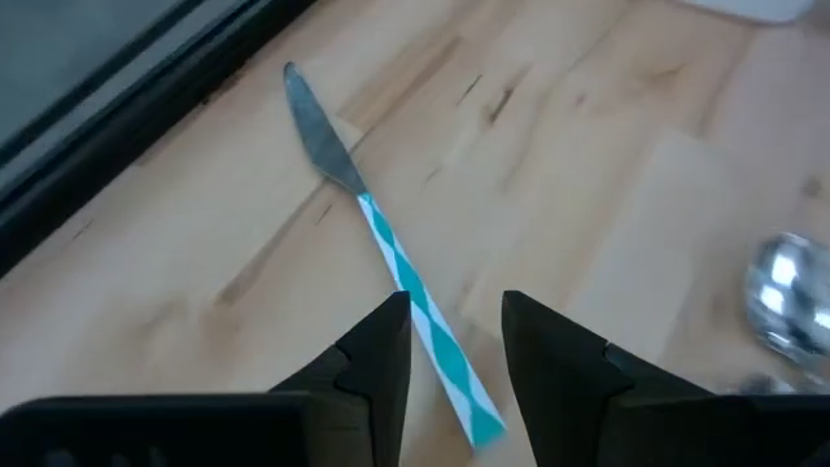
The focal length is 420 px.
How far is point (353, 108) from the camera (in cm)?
23.2
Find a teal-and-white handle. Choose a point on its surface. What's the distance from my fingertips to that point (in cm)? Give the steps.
Where the fingertips would meet: pixel (458, 311), depth: about 11.0 cm
Teal-and-white handle: pixel (476, 413), depth: about 15.5 cm
Ahead = object depth - fingertip depth = 15.5 - 11.0 = 4.5 cm
Right of the fingertips: about 1.1 cm
Down from the fingertips: about 4.6 cm
Straight-line distance = sqrt(ahead^2 + right^2 + down^2) = sqrt(4.5^2 + 1.1^2 + 4.6^2) = 6.5 cm
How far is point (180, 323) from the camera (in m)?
0.184
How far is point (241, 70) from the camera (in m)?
0.248
